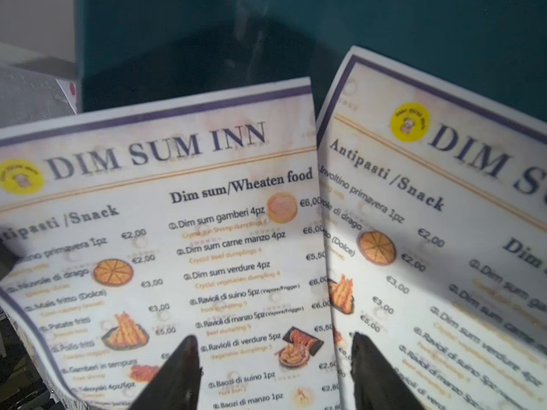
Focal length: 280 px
Find out if the surface at [209, 145] is farther than 0.046 m from the camera
Reply YES or NO.
YES
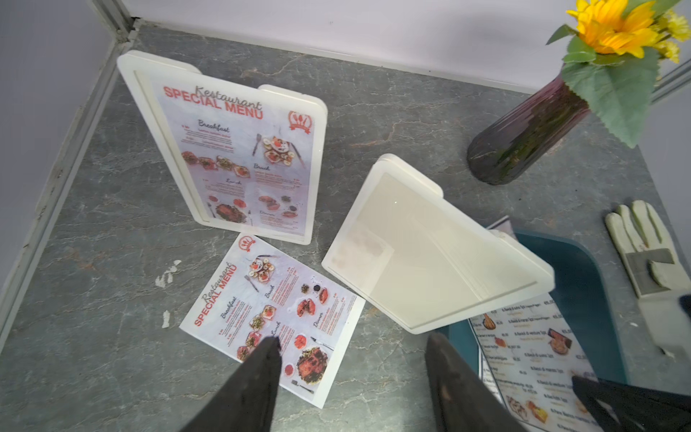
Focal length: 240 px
Find out if the surface at [383, 262] is farther than 0.58 m from the camera
Reply YES or NO.
NO
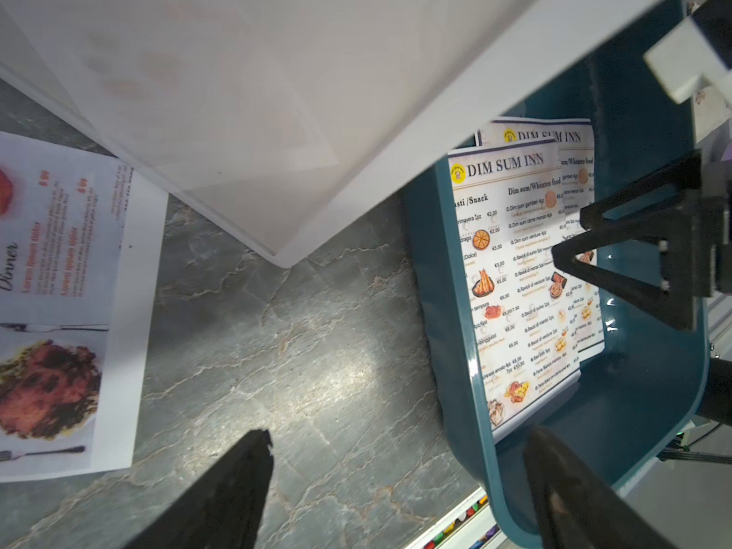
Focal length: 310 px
Find out if the surface at [171, 214] is farther than 0.11 m from the camera
Reply YES or NO.
YES
